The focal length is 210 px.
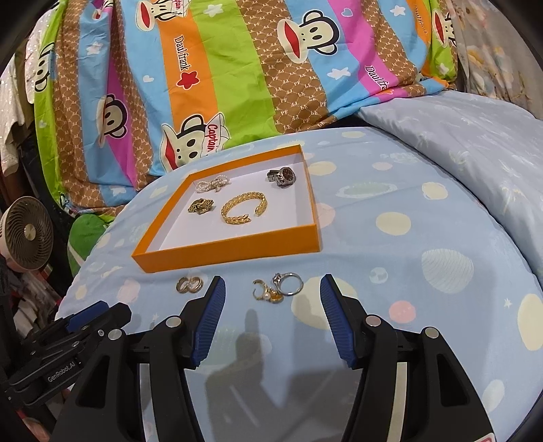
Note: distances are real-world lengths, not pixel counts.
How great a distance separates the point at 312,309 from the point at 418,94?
2.271 feet

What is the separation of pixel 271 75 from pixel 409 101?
379 millimetres

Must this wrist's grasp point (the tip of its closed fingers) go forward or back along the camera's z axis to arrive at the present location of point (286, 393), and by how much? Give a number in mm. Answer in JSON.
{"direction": "back", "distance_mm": 29}

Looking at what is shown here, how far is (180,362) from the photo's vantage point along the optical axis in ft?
0.20

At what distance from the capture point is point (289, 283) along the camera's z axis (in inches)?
6.35

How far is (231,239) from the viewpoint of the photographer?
0.571 feet

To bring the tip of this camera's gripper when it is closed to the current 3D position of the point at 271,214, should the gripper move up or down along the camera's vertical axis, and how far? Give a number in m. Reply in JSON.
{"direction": "up", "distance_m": 0.054}

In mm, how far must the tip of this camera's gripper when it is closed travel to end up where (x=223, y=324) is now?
58

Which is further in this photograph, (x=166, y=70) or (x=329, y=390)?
(x=166, y=70)

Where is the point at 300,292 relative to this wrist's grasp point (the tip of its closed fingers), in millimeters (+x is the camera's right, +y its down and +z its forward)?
(20, 11, 24)

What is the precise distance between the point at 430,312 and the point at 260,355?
122 mm

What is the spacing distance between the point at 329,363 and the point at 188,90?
25.96 inches

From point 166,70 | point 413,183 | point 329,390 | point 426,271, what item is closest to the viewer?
point 329,390

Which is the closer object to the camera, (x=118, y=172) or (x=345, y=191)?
(x=345, y=191)

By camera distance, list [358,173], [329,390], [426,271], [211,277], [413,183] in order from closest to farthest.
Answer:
1. [329,390]
2. [426,271]
3. [211,277]
4. [413,183]
5. [358,173]

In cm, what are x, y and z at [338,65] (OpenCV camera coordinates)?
(18.5, -45.7, 43.5)

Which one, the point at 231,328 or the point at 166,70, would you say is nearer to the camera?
the point at 231,328

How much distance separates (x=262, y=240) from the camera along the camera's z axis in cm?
17.2

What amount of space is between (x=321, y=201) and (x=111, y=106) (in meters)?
0.81

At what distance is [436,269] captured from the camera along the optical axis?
0.415 ft

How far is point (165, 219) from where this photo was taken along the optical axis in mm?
281

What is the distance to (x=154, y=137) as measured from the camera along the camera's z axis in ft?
1.70

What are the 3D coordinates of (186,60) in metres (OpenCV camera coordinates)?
(-0.262, -0.514, 0.445)

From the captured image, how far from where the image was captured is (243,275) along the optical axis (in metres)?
0.18

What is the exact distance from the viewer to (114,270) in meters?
0.25

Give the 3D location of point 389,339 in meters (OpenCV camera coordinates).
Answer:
(0.044, 0.041, 0.062)

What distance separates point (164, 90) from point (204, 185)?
39.4cm
